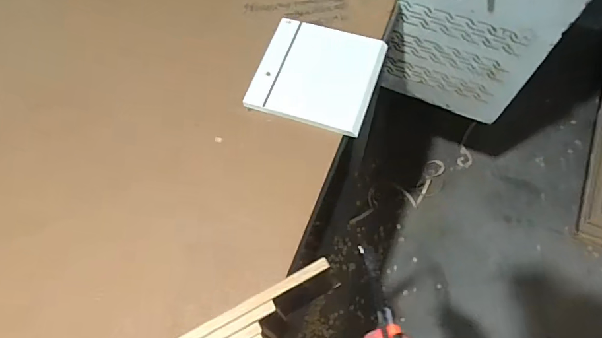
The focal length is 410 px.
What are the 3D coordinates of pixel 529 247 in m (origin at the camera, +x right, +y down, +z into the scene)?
(0.813, 0.278, 1.450)

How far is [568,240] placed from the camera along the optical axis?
1.433 m

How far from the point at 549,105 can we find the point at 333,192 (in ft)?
3.424

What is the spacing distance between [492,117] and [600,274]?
0.861 meters

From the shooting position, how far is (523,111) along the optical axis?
1837 millimetres

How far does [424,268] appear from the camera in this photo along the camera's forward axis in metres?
1.378

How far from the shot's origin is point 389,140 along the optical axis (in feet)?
5.265

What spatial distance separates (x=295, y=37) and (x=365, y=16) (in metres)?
0.142

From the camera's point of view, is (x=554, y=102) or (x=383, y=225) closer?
(x=383, y=225)

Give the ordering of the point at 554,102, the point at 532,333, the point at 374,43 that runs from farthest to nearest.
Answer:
the point at 554,102 > the point at 532,333 > the point at 374,43

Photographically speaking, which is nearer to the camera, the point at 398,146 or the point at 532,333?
the point at 532,333

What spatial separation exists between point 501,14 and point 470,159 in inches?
34.76

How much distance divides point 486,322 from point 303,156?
1.070 metres

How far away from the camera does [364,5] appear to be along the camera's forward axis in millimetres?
761

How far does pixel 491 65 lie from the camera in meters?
0.830

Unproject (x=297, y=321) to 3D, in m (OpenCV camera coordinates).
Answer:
(-0.012, 0.493, 1.318)

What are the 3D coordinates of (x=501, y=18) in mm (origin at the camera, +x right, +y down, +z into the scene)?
(361, -271, 733)

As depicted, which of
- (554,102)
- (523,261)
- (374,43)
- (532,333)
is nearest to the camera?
(374,43)

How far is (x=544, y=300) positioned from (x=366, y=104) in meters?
1.179

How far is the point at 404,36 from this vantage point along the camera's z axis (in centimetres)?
86.3

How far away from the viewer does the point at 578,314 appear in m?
1.348

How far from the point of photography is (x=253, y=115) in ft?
2.222
